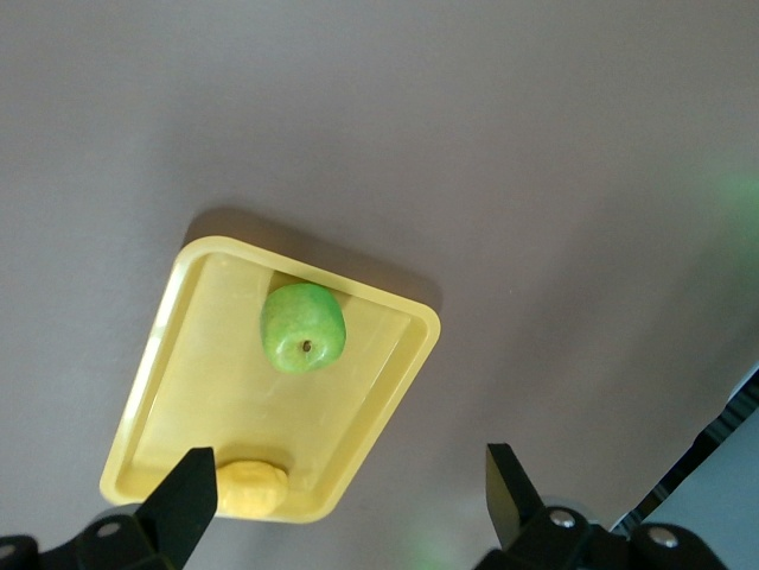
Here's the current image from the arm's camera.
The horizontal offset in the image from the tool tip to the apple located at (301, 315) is 0.06 m to the left.
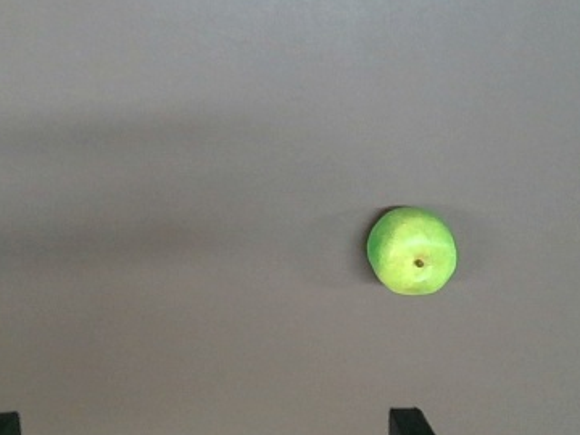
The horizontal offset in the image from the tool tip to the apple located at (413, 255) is 0.17 m to the right.
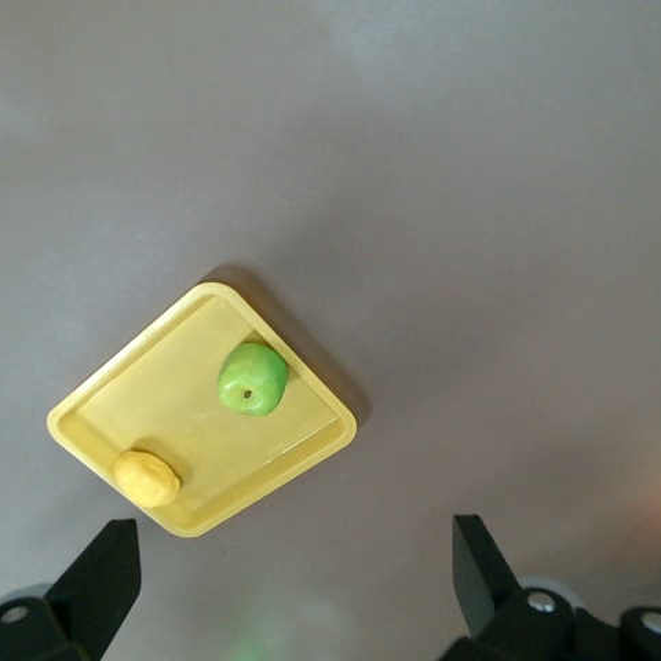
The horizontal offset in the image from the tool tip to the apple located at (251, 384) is 0.07 m to the left.
